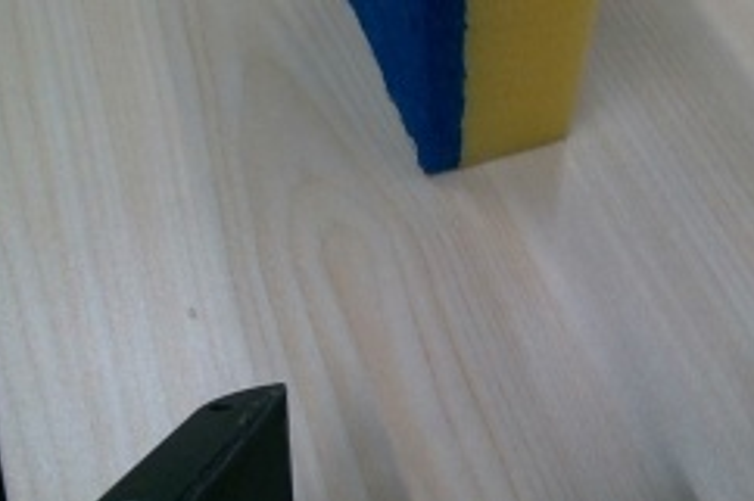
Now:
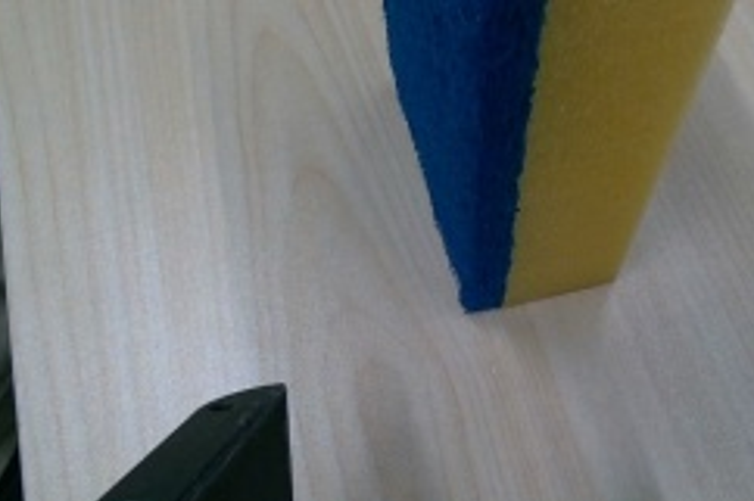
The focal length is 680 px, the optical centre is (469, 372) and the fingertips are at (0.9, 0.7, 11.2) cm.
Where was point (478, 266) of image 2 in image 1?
[432, 129]
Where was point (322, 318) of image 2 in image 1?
[283, 190]
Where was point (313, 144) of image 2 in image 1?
[260, 35]
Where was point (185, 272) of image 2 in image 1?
[140, 158]
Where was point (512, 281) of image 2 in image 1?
[467, 142]
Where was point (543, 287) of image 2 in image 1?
[498, 147]
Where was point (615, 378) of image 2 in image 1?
[579, 229]
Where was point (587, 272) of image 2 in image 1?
[539, 129]
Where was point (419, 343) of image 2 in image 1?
[380, 206]
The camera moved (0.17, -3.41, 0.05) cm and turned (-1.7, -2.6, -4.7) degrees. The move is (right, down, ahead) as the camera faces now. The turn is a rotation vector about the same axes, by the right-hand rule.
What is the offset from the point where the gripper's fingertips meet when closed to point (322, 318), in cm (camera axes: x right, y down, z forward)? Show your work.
Match in image 1: (283, 190)
Lens distortion: small
With the camera's turn undone = (283, 190) rotated by (1.7, 2.6, 4.7) degrees = (331, 157)
Parallax in y = 157 − 318 = -161 px
Pixels from centre = 157 − 372 = -215 px
Depth = (focal length × move down − pixels from centre × move ahead) / parallax = (680 × (-3.41) − (-215) × 0.05) / (-161) = (-2318.8 − (-10.75)) / (-161) = -2308.05 / (-161) = 14.3 cm
Right of the camera = (x − centre x) × depth / focal length = (322 − 469) × 14.3 / 680 = -3.1 cm
Down from the camera = (y − centre y) × depth / focal length = (318 − 372) × 14.3 / 680 = -1.1 cm
Offset = (right, down, depth) − fingertips = (-3.1, -1.1, 14.3) − (0.9, 0.7, 11.2) = (-4.0, -1.8, 3.1) cm
Between the fingers? no
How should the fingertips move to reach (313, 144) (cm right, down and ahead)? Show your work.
Match in image 1: (260, 35)
Lens distortion: small
With the camera's turn undone = (260, 35) rotated by (1.7, 2.6, 4.7) degrees = (319, -1)
Parallax in y = -1 − 144 = -145 px
Pixels from centre = -1 − 372 = -373 px
Depth = (focal length × move down − pixels from centre × move ahead) / parallax = (680 × (-3.41) − (-373) × 0.05) / (-145) = (-2318.8 − (-18.65)) / (-145) = -2300.15 / (-145) = 15.9 cm
Right of the camera = (x − centre x) × depth / focal length = (313 − 469) × 15.9 / 680 = -3.6 cm
Down from the camera = (y − centre y) × depth / focal length = (144 − 372) × 15.9 / 680 = -5.3 cm
Offset = (right, down, depth) − fingertips = (-3.6, -5.3, 15.9) − (0.9, 0.7, 11.2) = (-4.5, -6.0, 4.7) cm
Between the fingers? no
